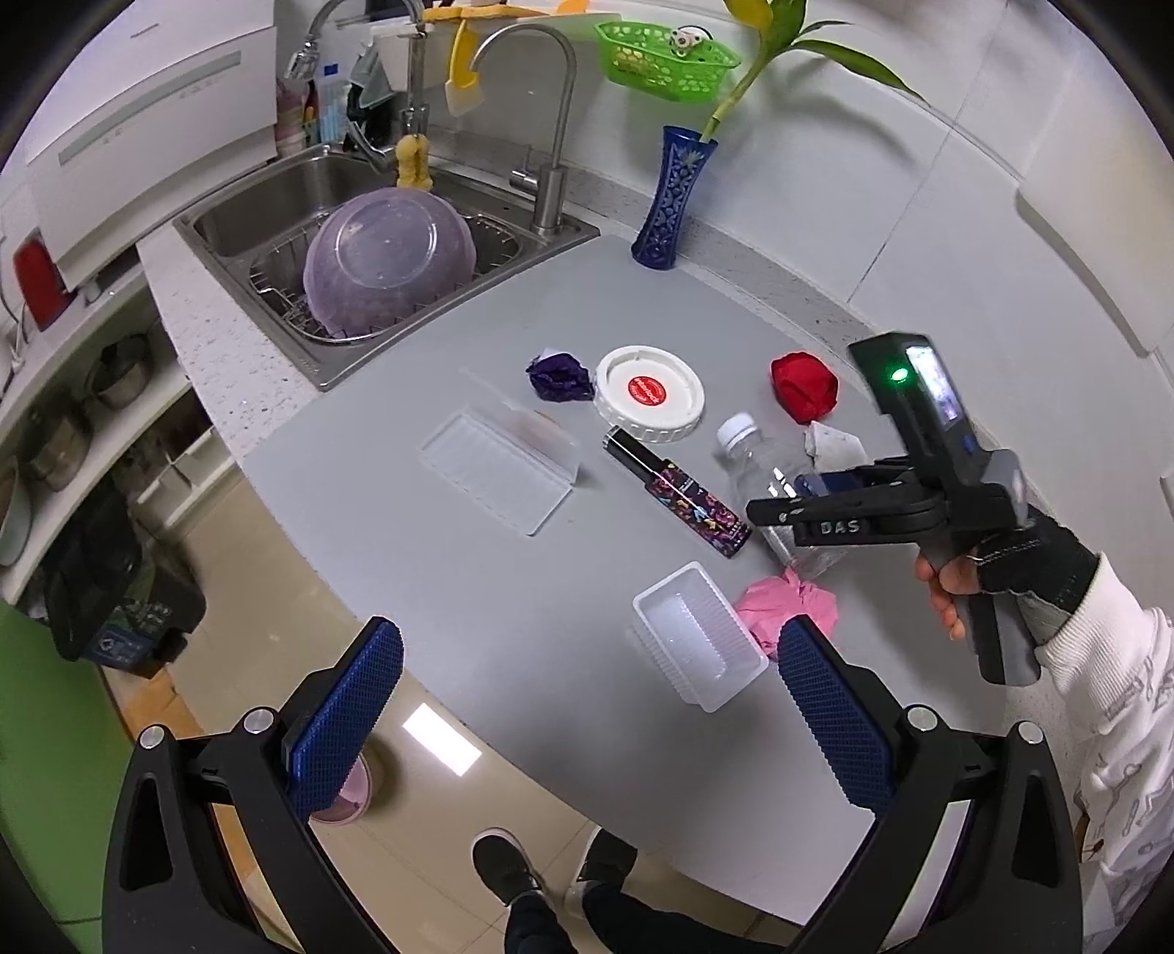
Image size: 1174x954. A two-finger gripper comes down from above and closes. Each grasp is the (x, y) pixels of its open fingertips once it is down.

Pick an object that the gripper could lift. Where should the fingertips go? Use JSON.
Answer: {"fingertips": [[665, 447], [684, 553]]}

